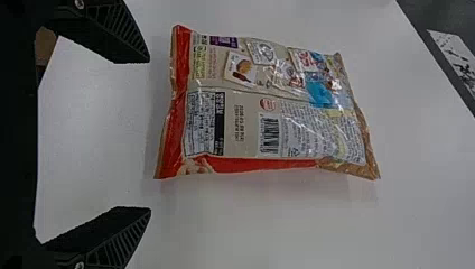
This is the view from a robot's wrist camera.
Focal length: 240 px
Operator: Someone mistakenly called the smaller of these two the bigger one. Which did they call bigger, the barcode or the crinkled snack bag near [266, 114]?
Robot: the barcode
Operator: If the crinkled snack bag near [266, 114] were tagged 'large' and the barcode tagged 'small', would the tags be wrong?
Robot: no
